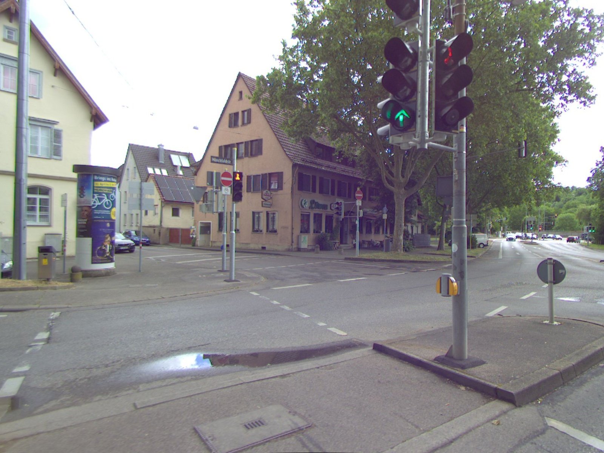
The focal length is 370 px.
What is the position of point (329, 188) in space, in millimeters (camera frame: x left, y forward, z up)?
(-2401, 32228, 3115)

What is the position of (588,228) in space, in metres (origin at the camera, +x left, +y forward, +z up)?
(-58.72, 73.81, -0.31)

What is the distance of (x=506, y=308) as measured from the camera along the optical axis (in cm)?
768

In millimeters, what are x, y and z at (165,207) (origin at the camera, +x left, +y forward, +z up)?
(14400, 39828, 1901)

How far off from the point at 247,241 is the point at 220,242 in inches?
141

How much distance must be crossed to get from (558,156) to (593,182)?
1195 inches

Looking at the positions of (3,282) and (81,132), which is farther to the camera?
(81,132)

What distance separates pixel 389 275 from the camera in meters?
13.4

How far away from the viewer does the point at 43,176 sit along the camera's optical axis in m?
21.7

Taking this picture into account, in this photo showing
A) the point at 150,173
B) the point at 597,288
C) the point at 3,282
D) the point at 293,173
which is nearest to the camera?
the point at 3,282

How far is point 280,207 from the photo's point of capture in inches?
1128

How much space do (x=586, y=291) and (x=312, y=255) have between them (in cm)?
1517

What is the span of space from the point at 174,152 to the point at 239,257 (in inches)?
1414

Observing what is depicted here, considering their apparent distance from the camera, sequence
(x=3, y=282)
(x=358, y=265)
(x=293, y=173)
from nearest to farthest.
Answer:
1. (x=3, y=282)
2. (x=358, y=265)
3. (x=293, y=173)

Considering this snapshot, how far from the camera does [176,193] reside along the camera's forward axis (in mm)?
41095

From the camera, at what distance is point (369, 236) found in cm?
3781

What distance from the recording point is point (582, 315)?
6.95 metres

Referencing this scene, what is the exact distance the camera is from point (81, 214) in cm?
1466

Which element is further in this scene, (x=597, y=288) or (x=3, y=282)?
(x=597, y=288)

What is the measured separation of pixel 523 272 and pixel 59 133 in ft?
82.4

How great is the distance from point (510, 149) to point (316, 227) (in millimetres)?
15304

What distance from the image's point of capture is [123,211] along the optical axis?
50861 mm
